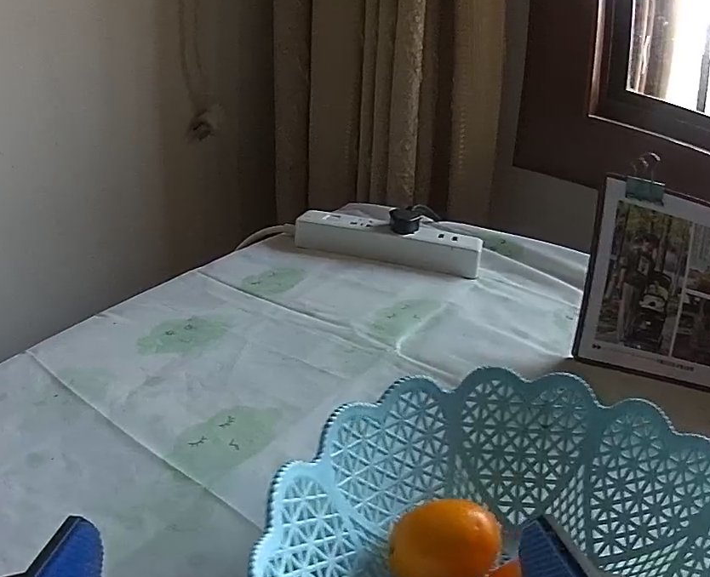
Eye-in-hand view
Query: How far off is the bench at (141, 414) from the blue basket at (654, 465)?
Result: Around 27.7 centimeters.
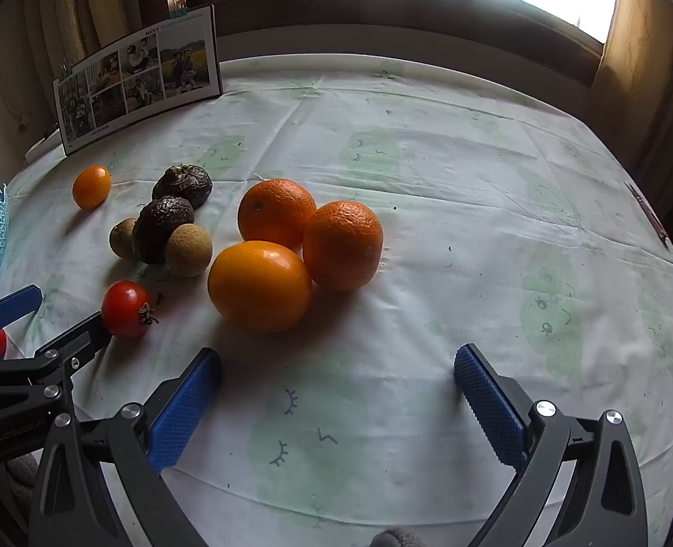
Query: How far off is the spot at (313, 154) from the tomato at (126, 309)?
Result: Around 16.4 centimeters.
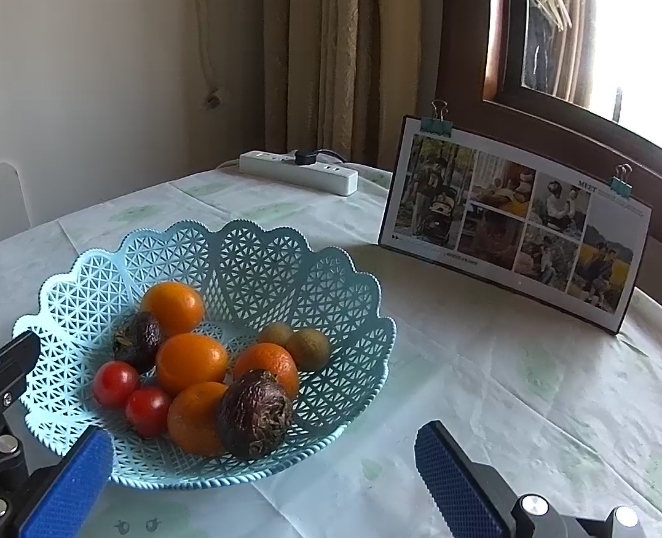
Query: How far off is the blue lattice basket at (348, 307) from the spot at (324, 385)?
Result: Around 5.6 centimeters.
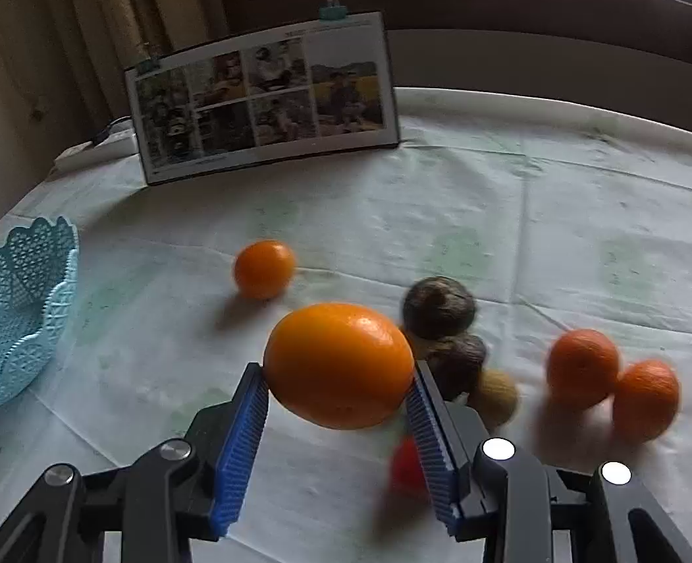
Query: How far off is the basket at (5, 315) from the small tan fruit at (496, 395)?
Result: Around 41.9 centimeters.
